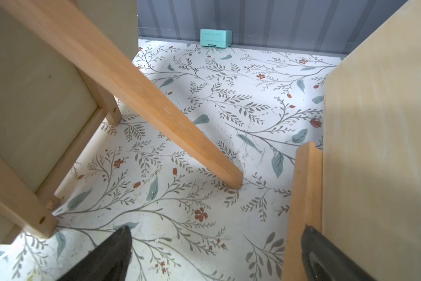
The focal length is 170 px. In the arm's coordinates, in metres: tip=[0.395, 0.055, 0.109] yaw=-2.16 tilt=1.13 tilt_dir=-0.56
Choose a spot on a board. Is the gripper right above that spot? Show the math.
Board: pixel (395, 148)
Where the gripper would land: (224, 257)
Offset right in the picture ≈ 0.112 m
Offset up in the picture ≈ 0.045 m
Picture right, in the arm's axes = (cos(yaw), sin(yaw)) = (cos(-2.16), sin(-2.16)) = (-0.556, -0.831)
Picture up, in the arm's axes = (-sin(yaw), cos(yaw)) = (0.831, -0.556)
Move = offset right × picture right + offset up × picture up = 0.112 × (-0.556, -0.831) + 0.045 × (0.831, -0.556) = (-0.025, -0.118) m
Target = tip + move = (0.395, 0.055) + (-0.025, -0.118) = (0.370, -0.063) m
Length of the move = √((-0.025)² + (-0.118)²) = 0.121 m
Lined up (within 0.02 m)? 0.121 ≥ 0.02, so no
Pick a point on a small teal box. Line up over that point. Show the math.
Small teal box: pixel (216, 38)
Where the gripper would land: (224, 257)
Offset right in the picture ≈ -0.012 m
Offset up in the picture ≈ 0.358 m
Picture right, in the arm's axes = (cos(yaw), sin(yaw)) = (cos(-2.16), sin(-2.16)) = (-0.556, -0.831)
Picture up, in the arm's axes = (-sin(yaw), cos(yaw)) = (0.831, -0.556)
Move = offset right × picture right + offset up × picture up = -0.012 × (-0.556, -0.831) + 0.358 × (0.831, -0.556) = (0.304, -0.189) m
Target = tip + move = (0.395, 0.055) + (0.304, -0.189) = (0.699, -0.134) m
Length of the move = √(0.304² + (-0.189)²) = 0.358 m
Lined up to begin with (within 0.02 m)? 0.358 ≥ 0.02, so no
